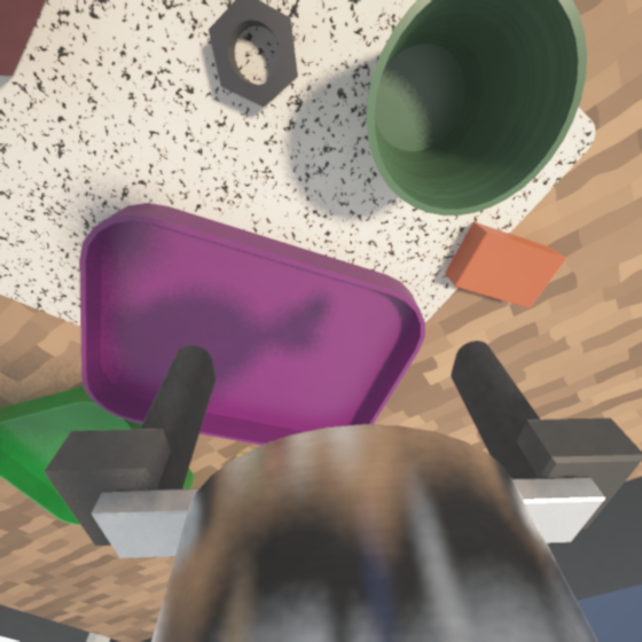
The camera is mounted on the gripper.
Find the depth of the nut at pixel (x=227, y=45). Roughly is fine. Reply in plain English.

Close to 17cm.

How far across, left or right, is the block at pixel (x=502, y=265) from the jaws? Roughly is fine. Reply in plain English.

Estimate: 12cm right.

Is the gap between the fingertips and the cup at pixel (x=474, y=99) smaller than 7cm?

no

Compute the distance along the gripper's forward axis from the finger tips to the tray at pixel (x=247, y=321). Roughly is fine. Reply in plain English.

Something like 12cm.

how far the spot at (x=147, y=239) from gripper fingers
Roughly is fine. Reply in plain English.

17cm.

